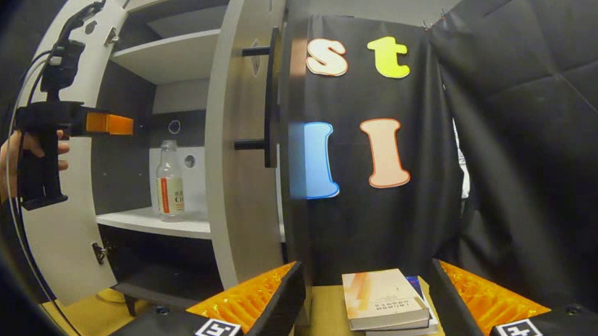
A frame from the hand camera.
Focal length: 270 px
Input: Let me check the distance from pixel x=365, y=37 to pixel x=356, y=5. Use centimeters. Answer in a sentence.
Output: The straight-line distance between pixel x=365, y=37 and pixel x=356, y=5 is 30.5 cm.
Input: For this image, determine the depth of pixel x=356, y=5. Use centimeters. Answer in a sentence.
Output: The z-distance from the camera to pixel x=356, y=5 is 109.9 cm.
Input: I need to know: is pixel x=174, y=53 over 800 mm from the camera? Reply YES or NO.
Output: NO
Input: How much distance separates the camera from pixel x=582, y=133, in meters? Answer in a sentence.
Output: The distance between the lens and pixel x=582, y=133 is 0.333 m.
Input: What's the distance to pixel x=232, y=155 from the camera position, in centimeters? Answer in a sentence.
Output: The z-distance from the camera to pixel x=232, y=155 is 21.8 cm.
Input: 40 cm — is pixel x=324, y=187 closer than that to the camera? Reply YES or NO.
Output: NO
